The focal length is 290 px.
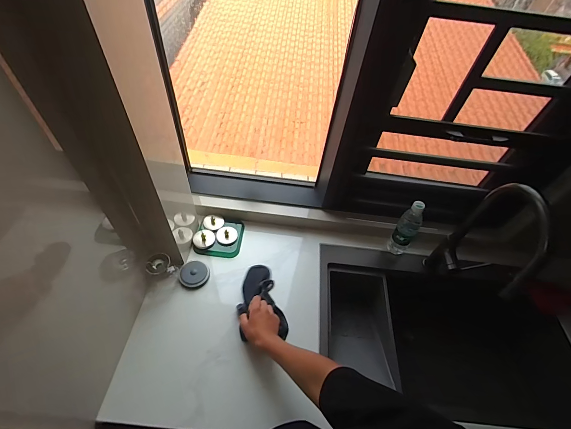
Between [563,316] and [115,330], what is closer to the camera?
[115,330]

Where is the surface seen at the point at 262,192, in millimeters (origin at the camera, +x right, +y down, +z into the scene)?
(-82, -80, 1053)

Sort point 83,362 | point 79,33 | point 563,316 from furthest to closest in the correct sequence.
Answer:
1. point 563,316
2. point 83,362
3. point 79,33

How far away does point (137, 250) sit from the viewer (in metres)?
0.778

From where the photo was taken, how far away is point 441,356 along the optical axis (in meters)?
1.008

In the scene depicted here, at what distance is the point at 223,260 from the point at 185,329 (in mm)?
227

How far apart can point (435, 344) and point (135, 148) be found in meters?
1.097

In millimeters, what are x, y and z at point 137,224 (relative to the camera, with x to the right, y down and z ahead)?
(-372, 26, 735)

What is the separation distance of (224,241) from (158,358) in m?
0.366

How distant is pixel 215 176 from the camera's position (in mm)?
1050

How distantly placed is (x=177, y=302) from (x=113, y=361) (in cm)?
19.7

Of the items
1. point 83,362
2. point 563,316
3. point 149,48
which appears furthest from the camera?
point 563,316

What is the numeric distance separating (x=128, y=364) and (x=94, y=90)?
634 mm

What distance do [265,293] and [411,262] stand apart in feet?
1.671

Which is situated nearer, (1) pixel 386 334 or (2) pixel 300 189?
(1) pixel 386 334

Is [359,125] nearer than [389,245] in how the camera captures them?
Yes

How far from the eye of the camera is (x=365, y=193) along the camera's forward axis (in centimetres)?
103.8

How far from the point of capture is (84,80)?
0.441 meters

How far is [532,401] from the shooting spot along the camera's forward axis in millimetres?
819

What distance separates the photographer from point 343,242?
3.302 feet

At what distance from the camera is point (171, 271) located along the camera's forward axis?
0.819 metres

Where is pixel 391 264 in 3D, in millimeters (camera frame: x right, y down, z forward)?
(365, 173, 1008)

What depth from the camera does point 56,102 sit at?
45.9 centimetres
